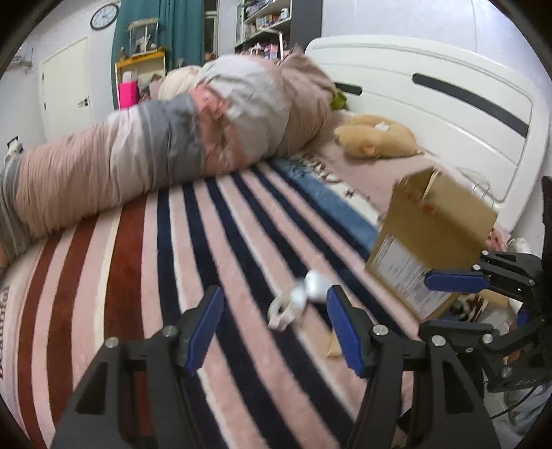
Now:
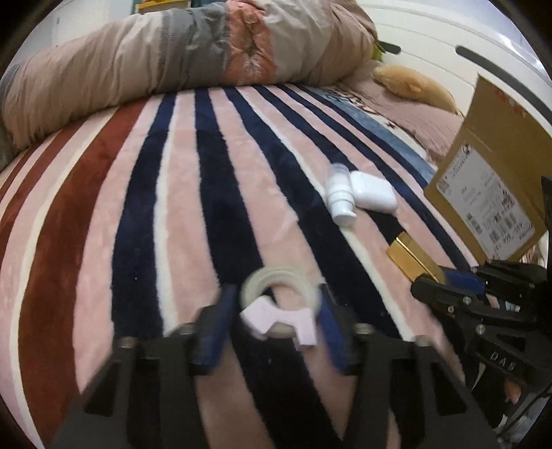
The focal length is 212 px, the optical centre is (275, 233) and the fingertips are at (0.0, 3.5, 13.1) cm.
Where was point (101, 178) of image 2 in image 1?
[138, 295]
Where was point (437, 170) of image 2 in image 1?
[373, 249]
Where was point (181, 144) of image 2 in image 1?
[185, 264]
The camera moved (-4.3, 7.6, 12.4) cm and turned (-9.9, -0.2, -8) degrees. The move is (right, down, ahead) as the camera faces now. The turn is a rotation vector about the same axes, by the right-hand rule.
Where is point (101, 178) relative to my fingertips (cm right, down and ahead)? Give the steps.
In image 1: (138, 295)
Lens distortion: too large to triangulate
Estimated depth: about 16.0 cm
Right of the camera: about -18.1 cm
Down from the camera: about -5.7 cm
Offset = (right, down, depth) - fingertips = (-18.1, -5.7, 16.0) - (0.0, 3.5, 13.1) = (-18.1, -9.2, 2.9) cm
Would the fingertips close on that exact spot? no
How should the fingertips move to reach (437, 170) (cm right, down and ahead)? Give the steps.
In image 1: (373, 249)
Lens distortion: too large to triangulate
Estimated depth: about 19.3 cm
Right of the camera: about 19.7 cm
Down from the camera: about -7.7 cm
Offset = (right, down, depth) - fingertips = (19.7, -7.7, 19.3) - (0.0, 3.5, 13.1) = (19.7, -11.2, 6.2) cm
Would the fingertips close on that exact spot? no
